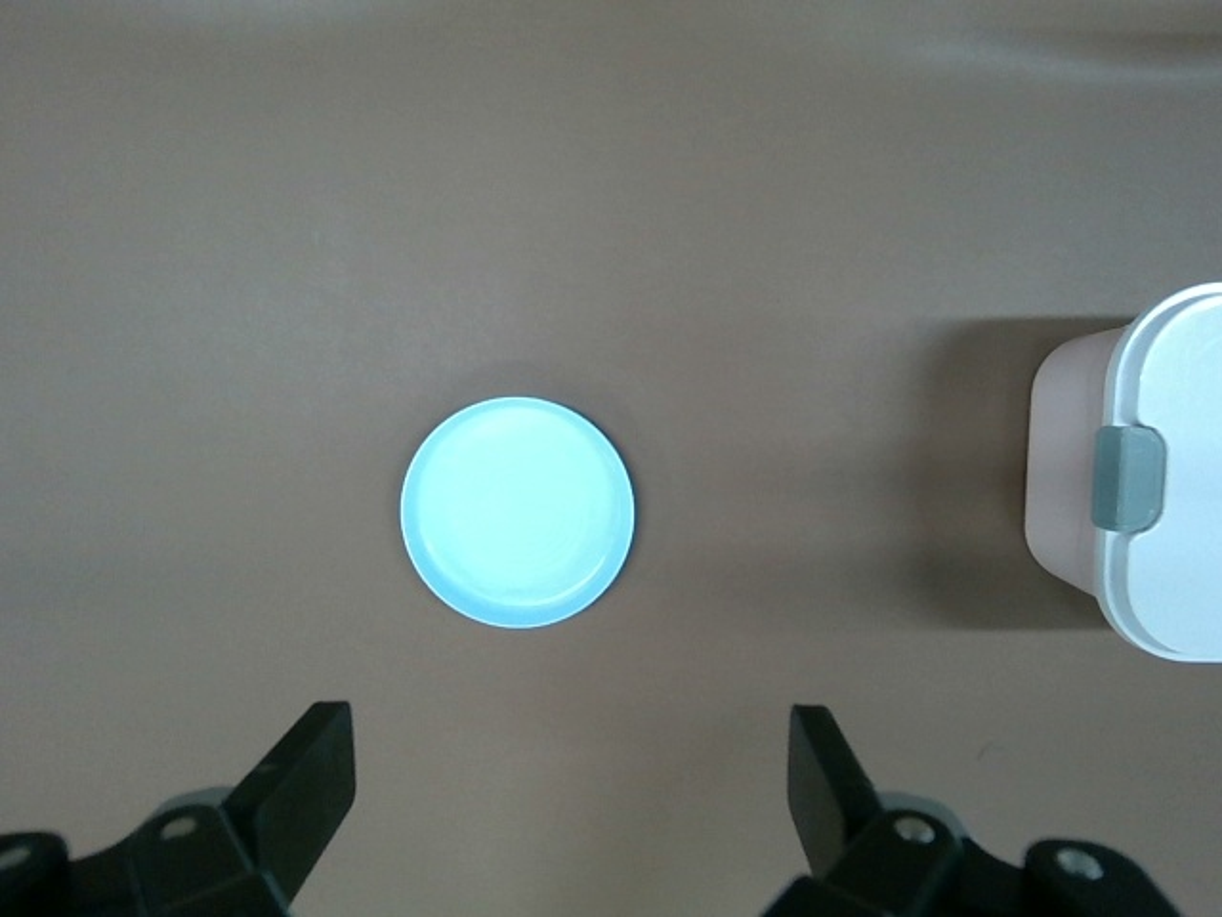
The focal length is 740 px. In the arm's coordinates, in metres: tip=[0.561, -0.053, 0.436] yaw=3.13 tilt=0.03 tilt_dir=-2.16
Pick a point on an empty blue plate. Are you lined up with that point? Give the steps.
Empty blue plate: at (520, 511)
Where the gripper would land: (597, 508)
Gap right in the picture ≈ -0.063 m
Gap up in the picture ≈ -0.001 m
Picture right, in the arm's axes = (cos(yaw), sin(yaw)) = (cos(3.13), sin(3.13)) = (-1.000, 0.012)
Picture up, in the arm's axes = (-sin(yaw), cos(yaw)) = (-0.012, -1.000)
Move = gap right * picture right + gap up * picture up = -0.063 * (-1.000, 0.012) + (-0.001) * (-0.012, -1.000) = (0.063, 0.000) m
New position = tip + move = (0.561, -0.053) + (0.063, 0.000) = (0.624, -0.053) m
Length of the move = sqrt(0.063^2 + 0.000^2) = 0.063 m
Lined up (within 0.02 m)? 0.063 >= 0.02, so no
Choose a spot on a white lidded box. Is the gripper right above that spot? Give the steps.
White lidded box: at (1146, 497)
Where the gripper would land: (597, 508)
Gap right in the picture ≈ 0.340 m
Gap up in the picture ≈ 0.016 m
Picture right, in the arm's axes = (cos(yaw), sin(yaw)) = (cos(3.13), sin(3.13)) = (-1.000, 0.012)
Picture up, in the arm's axes = (-sin(yaw), cos(yaw)) = (-0.012, -1.000)
Move = gap right * picture right + gap up * picture up = 0.340 * (-1.000, 0.012) + 0.016 * (-0.012, -1.000) = (-0.340, -0.012) m
New position = tip + move = (0.561, -0.053) + (-0.340, -0.012) = (0.221, -0.065) m
Length of the move = sqrt((-0.340)^2 + (-0.012)^2) = 0.340 m
Lined up (within 0.02 m)? 0.340 >= 0.02, so no
